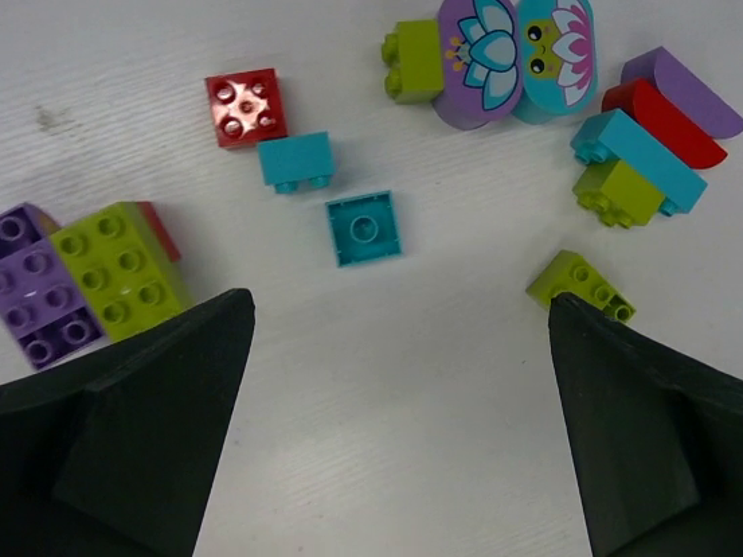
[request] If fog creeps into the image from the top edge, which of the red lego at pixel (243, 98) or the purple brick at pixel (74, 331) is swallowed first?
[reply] the red lego
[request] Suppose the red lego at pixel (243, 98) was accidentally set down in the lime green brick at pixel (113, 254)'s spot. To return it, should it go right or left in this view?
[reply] right
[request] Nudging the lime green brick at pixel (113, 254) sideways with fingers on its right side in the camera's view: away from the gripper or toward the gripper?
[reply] away from the gripper
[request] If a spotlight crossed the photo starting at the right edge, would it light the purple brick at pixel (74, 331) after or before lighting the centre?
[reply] after
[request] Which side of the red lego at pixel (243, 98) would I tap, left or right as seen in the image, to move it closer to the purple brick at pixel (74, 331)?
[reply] right
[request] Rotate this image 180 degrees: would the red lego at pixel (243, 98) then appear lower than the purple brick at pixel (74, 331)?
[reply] yes
